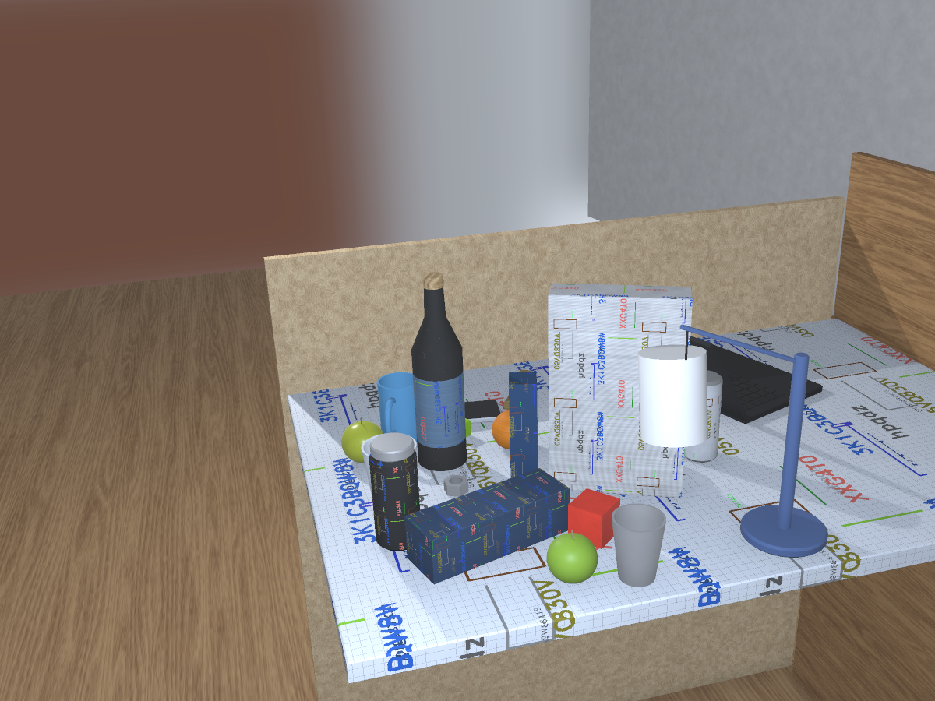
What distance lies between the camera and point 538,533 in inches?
49.70

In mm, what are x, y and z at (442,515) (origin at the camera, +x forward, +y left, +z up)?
(1218, 31, -210)

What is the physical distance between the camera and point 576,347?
130.1 centimetres

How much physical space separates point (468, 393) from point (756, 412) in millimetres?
494

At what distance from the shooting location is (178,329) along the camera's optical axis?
4802 millimetres

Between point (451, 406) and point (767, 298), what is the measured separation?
880 millimetres

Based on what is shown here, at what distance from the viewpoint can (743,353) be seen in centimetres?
183.8

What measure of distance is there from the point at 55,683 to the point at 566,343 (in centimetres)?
184.8

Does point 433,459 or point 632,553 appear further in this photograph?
point 433,459

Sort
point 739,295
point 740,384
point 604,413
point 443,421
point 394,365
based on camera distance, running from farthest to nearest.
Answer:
point 739,295
point 394,365
point 740,384
point 443,421
point 604,413

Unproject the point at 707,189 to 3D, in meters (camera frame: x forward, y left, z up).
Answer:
(5.353, -1.344, 0.902)

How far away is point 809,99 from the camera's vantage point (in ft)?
14.828

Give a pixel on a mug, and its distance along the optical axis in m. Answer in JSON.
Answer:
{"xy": [673, 396], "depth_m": 1.143}

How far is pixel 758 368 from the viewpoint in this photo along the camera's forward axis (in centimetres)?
173.8

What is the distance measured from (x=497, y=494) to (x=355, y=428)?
302 mm

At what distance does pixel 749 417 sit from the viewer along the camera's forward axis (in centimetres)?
156.1

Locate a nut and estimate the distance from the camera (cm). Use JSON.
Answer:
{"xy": [456, 485], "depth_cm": 138.0}

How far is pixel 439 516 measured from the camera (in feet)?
3.991
